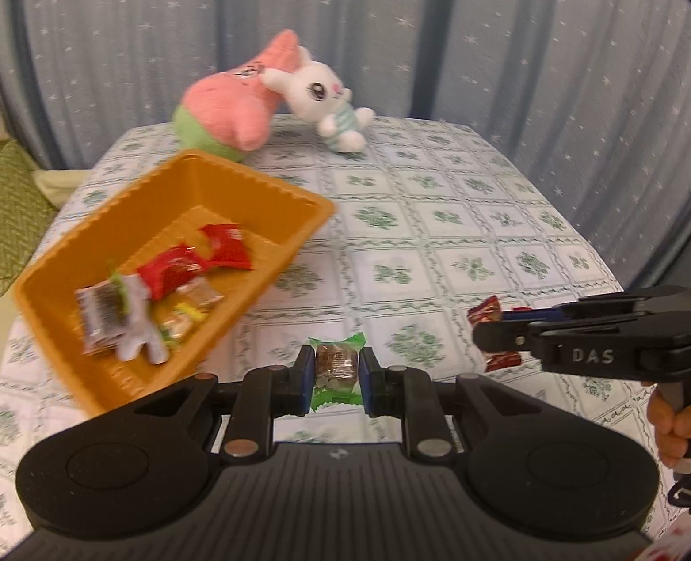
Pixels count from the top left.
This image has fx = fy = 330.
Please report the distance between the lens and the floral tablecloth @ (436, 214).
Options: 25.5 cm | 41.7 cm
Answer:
41.7 cm
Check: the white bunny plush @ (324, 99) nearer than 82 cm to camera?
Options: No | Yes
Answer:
Yes
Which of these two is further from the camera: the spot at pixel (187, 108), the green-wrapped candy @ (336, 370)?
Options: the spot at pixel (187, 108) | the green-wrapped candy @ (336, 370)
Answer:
the spot at pixel (187, 108)
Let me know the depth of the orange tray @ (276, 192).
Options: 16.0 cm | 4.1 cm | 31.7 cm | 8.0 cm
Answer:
31.7 cm
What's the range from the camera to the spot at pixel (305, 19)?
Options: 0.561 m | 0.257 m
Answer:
0.561 m
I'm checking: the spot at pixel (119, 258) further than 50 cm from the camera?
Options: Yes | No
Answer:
No
